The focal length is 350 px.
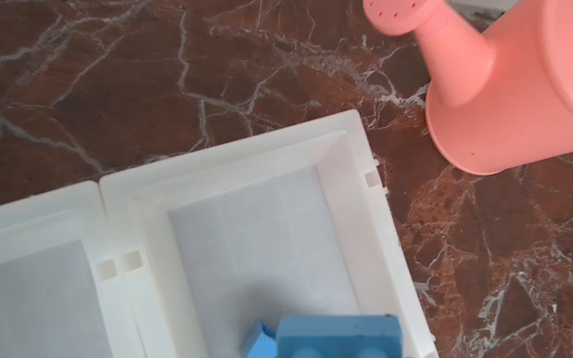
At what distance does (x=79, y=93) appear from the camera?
24.0 cm

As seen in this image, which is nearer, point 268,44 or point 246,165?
point 246,165

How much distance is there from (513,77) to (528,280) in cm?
17.1

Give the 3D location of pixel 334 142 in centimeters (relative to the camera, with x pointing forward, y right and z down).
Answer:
(18.5, 2.6, -1.8)

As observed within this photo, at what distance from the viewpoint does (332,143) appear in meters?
0.187

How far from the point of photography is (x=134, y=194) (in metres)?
0.157

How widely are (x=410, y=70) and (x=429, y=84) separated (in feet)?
0.062

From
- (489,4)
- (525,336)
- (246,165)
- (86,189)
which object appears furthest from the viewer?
(489,4)

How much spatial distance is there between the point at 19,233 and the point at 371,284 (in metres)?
0.165

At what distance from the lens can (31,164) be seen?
231 millimetres

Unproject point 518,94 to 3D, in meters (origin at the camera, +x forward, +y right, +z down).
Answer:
(0.174, 0.127, -0.043)

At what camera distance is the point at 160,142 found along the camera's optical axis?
0.240 m

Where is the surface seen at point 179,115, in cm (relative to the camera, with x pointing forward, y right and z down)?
(24.4, -6.8, -3.9)

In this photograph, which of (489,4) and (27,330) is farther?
(489,4)

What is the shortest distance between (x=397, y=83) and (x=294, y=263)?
5.99 inches

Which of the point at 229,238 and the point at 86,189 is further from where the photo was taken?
the point at 229,238

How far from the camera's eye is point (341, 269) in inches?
9.35

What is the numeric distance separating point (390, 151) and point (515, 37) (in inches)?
4.35

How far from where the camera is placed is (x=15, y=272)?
218 millimetres

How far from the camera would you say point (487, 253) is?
0.837 ft

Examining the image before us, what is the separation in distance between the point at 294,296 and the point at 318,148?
3.79 inches

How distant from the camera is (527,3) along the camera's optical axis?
0.555 feet

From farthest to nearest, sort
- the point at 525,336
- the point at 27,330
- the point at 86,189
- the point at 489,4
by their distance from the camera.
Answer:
the point at 489,4, the point at 525,336, the point at 27,330, the point at 86,189
